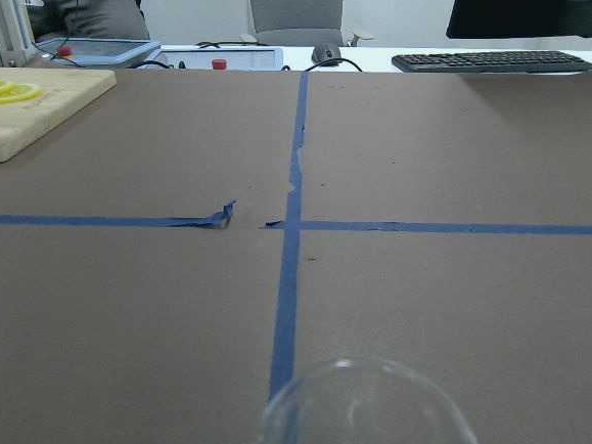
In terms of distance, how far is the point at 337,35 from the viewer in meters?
2.25

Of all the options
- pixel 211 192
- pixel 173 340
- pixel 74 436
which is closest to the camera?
pixel 74 436

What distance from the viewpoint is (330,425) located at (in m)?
0.19

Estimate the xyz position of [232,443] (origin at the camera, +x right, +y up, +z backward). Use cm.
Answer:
(-2.4, -8.3, -17.9)

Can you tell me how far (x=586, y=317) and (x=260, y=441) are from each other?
174 mm

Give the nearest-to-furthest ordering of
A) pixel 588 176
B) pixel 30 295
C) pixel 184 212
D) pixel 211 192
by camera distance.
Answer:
pixel 30 295
pixel 184 212
pixel 211 192
pixel 588 176

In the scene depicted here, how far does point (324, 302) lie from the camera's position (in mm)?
247

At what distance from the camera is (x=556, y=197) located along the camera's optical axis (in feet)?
1.14

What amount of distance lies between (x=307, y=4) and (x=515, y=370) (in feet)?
7.40

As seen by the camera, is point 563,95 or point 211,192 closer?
point 211,192

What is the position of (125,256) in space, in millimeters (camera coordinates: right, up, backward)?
(-101, -20, -279)

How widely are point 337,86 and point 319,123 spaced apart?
13.9 cm

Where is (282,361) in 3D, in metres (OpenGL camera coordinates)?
(-0.006, -0.062, -0.212)

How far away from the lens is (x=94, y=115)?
48.8 cm

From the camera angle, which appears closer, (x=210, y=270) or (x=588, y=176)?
(x=210, y=270)

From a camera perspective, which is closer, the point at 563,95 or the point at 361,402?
the point at 361,402

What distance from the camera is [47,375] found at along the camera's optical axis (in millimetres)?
205

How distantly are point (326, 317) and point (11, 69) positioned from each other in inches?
21.71

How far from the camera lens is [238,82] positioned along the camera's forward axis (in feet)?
1.97

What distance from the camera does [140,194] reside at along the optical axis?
0.34m

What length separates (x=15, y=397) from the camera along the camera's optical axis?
0.639ft

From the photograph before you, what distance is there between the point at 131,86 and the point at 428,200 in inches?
16.22

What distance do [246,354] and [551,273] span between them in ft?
0.59
